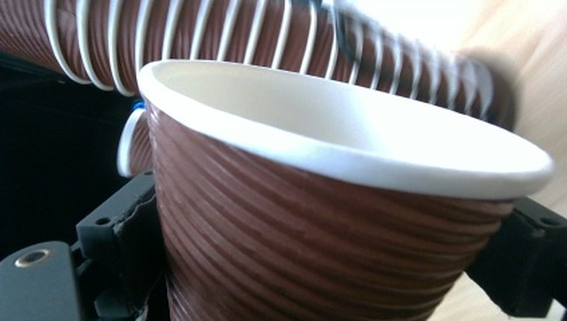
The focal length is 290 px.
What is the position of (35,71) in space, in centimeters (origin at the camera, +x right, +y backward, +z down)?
(-103.0, -120.2, -36.9)

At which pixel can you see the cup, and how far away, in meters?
[321,246], 0.048 meters

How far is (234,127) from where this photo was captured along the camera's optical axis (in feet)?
0.144

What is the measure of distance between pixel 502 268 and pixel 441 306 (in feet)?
0.526

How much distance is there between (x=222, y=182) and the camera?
1.93 inches

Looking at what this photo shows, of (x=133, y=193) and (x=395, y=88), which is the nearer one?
(x=133, y=193)

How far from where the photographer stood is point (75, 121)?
122.2 centimetres

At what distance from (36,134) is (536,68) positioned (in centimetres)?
151.4

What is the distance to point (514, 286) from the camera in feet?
0.230

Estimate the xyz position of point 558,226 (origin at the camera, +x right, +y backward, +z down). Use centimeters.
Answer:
(6.3, -6.6, 1.5)

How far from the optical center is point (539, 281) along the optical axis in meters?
0.068

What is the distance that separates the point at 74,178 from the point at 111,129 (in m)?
0.251

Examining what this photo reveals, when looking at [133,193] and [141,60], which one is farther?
[141,60]

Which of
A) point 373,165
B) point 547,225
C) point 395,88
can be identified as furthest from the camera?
point 395,88

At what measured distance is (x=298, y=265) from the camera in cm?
5.0

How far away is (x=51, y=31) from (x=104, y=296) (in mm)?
150

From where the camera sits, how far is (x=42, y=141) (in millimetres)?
1164

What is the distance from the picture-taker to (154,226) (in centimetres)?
7.6
